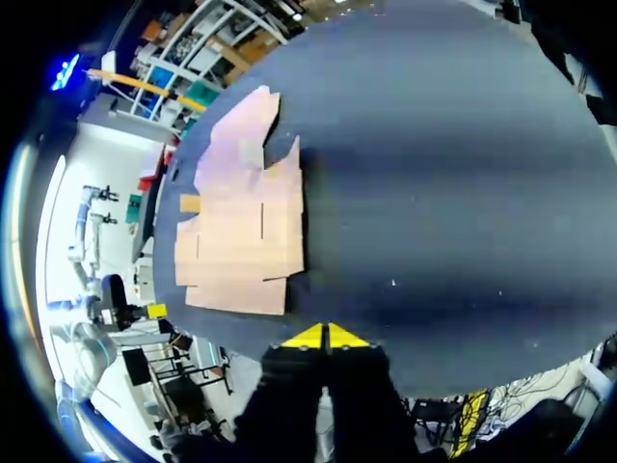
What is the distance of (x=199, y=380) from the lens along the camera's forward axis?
1.87 metres

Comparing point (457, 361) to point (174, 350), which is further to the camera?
point (174, 350)

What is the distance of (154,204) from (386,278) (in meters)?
1.54

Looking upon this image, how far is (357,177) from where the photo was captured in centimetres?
17.5

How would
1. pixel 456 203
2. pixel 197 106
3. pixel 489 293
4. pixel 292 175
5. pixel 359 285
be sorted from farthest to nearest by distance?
pixel 197 106
pixel 292 175
pixel 359 285
pixel 456 203
pixel 489 293

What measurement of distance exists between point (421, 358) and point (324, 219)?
0.15m

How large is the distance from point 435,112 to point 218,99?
0.64 metres

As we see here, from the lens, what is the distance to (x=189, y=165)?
0.45 m

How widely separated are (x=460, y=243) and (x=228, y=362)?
196.9 cm

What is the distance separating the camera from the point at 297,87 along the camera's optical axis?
242 mm

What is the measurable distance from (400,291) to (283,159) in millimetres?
197

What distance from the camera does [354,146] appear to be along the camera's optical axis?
0.18 m

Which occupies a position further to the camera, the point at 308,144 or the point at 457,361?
the point at 308,144

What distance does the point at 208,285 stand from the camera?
0.954 feet

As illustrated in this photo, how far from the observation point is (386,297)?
0.15 metres

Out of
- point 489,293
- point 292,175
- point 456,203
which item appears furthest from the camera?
point 292,175

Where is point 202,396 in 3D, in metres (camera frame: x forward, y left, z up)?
(1.845, 1.655, -2.057)

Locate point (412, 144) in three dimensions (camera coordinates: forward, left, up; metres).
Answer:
(0.149, -0.079, 0.092)

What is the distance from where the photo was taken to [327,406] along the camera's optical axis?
834 mm

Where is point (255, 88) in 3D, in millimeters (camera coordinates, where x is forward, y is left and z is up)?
(319, 145, 347)

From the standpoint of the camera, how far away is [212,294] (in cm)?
28.1

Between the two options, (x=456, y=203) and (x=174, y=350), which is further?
(x=174, y=350)

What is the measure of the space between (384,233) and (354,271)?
40 mm
